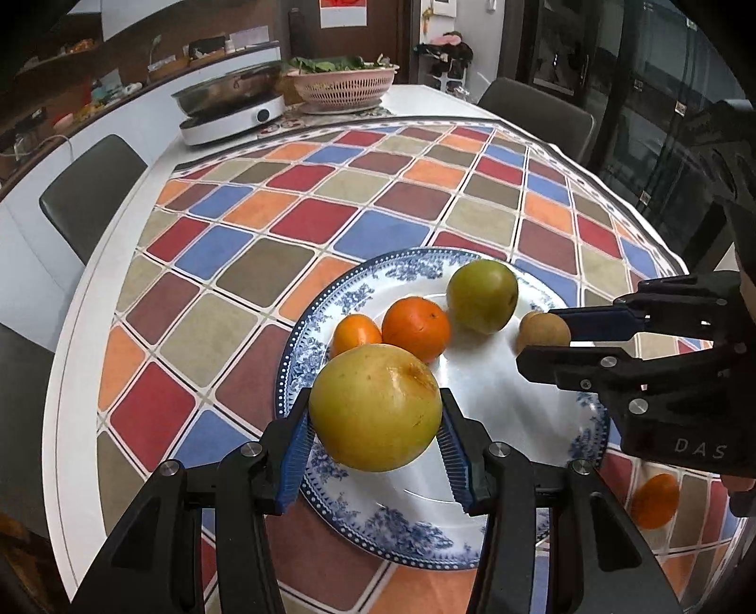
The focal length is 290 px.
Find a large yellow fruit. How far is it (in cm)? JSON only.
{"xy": [373, 399], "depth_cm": 8.0}
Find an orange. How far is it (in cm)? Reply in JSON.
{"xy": [416, 325], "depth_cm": 15.9}
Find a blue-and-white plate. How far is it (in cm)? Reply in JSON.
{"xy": [402, 515], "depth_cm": 12.4}
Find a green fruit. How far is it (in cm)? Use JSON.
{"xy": [481, 293], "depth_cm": 16.3}
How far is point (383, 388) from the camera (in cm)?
8.2
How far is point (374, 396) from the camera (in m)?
0.080
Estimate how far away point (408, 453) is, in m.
0.083
